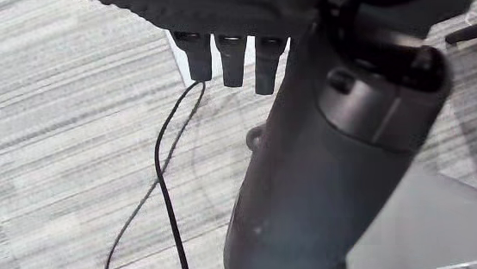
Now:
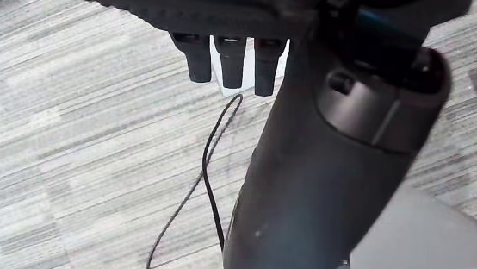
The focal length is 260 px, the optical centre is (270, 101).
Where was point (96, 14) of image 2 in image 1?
on the gripper
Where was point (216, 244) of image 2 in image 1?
on the gripper
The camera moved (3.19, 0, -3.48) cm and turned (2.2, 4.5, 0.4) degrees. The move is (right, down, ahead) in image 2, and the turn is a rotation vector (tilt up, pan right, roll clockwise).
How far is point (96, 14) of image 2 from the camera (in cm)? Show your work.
In image 1: it moves with the camera, so can't triangulate
Depth by eye ≈ 5.8 cm
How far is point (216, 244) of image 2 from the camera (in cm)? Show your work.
In image 1: it moves with the camera, so can't triangulate
Depth by eye ≈ 8.2 cm
